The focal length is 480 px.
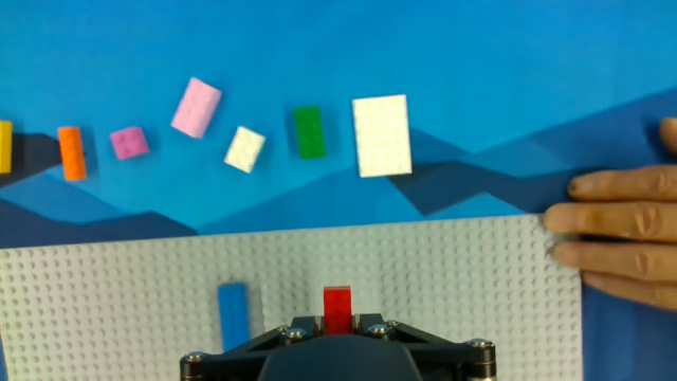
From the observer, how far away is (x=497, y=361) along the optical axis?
316 millimetres

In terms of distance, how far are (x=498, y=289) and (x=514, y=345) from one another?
39mm

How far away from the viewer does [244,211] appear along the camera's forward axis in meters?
0.31

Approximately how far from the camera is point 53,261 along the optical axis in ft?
1.05

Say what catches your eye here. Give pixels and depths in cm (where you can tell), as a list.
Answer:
- small red Lego block (336, 308)
- blue block (233, 313): 30.8 cm

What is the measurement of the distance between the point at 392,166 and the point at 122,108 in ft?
0.58

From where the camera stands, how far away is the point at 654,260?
0.817 ft

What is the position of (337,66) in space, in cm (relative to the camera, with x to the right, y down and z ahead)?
(-0.3, -8.2, 29.9)

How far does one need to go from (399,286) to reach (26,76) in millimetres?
275

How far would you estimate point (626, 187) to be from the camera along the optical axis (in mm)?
266

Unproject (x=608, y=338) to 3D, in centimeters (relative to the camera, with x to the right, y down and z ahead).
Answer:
(17.3, 9.2, 31.2)

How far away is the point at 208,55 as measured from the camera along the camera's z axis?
0.30 meters

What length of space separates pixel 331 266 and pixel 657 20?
251mm

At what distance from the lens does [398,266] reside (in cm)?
31.1

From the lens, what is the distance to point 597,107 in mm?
296

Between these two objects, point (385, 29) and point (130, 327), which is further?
point (130, 327)
